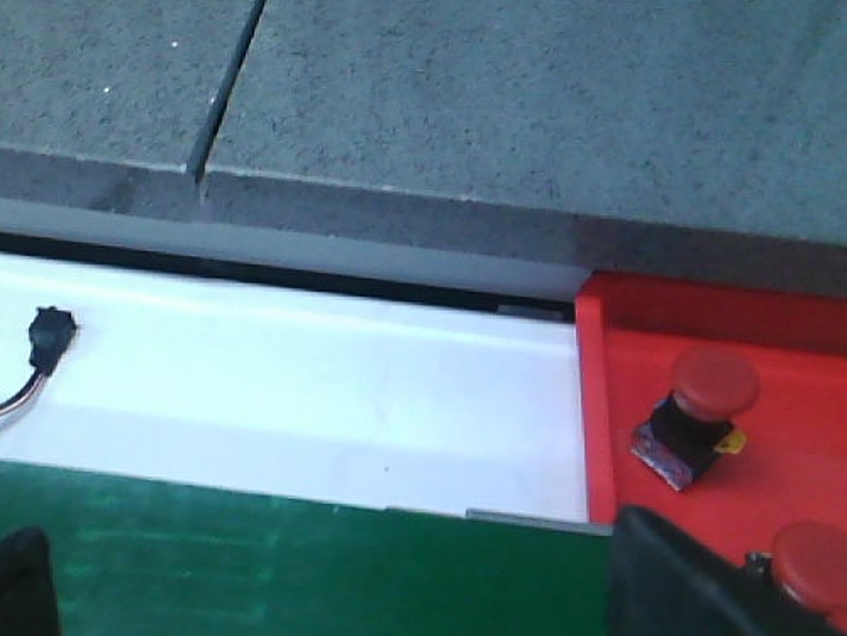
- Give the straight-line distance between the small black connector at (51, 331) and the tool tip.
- Distance from the claw tips to the small black connector at (51, 331) is estimated at 39.0 cm.
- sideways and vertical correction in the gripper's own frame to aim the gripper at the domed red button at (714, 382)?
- The sideways and vertical offset from the gripper's axis to the domed red button at (714, 382) is 17.1 cm right and 7.4 cm down.
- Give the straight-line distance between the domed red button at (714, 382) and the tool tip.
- Distance from the claw tips to the domed red button at (714, 382) is estimated at 31.5 cm.
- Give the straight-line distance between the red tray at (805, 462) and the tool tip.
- Distance from the claw tips to the red tray is estimated at 41.1 cm.
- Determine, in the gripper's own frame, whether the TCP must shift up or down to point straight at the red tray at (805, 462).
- To aim directly at the red tray at (805, 462), the end effector must shift, in its own frame, down.
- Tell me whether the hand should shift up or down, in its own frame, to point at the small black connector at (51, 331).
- To aim directly at the small black connector at (51, 331), the end effector must shift, in its own frame, down.
